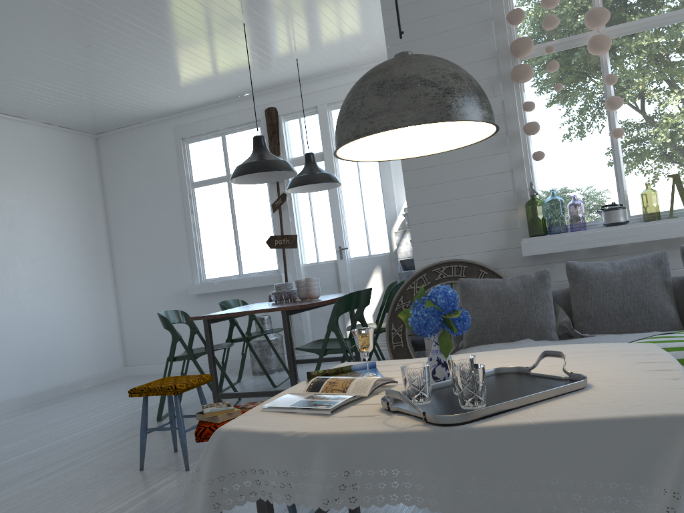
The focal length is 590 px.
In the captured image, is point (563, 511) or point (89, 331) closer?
point (563, 511)

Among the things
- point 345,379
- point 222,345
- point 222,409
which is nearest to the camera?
point 345,379

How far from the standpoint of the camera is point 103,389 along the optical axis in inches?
311

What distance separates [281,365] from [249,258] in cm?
163

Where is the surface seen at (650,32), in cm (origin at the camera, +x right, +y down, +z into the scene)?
(222, -168, 425)

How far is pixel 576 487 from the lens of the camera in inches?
59.4

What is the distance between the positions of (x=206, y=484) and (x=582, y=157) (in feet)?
12.3

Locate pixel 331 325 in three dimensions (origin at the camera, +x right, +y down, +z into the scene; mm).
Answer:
(-79, 447, 4532)

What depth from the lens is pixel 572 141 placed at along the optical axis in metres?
4.46

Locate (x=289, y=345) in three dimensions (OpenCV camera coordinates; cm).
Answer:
(-43, 64, 487)

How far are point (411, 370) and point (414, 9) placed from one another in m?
3.84

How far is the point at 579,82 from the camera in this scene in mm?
4430

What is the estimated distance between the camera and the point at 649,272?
150 inches

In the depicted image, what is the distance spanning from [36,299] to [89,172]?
2155 mm

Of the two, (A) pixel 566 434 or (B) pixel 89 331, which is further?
(B) pixel 89 331

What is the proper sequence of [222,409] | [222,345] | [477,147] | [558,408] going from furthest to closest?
[222,345] > [477,147] > [222,409] > [558,408]

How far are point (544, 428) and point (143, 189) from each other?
811cm

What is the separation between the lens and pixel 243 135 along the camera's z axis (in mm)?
8131

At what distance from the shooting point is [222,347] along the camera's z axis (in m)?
5.59

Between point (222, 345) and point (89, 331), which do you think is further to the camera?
point (89, 331)

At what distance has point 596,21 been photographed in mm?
4187

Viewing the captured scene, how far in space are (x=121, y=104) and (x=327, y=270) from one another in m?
3.44

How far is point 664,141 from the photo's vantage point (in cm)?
424
